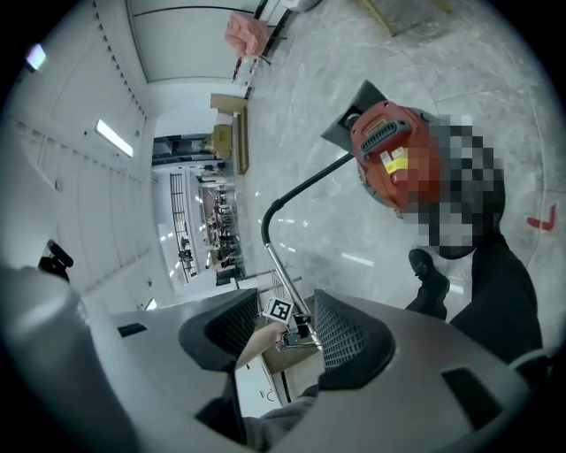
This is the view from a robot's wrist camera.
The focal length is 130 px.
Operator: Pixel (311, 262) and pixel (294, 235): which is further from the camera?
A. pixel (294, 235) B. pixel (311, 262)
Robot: A. pixel (294, 235)
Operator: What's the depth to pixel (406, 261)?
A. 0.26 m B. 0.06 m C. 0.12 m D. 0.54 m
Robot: D. 0.54 m
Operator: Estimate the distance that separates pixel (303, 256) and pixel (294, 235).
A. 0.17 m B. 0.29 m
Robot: B. 0.29 m
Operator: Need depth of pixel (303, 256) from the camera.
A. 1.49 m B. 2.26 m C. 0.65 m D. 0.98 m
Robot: A. 1.49 m
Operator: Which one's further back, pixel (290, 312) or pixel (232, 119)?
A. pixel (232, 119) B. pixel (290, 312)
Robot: A. pixel (232, 119)
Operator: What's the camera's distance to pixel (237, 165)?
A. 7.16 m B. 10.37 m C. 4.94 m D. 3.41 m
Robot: D. 3.41 m
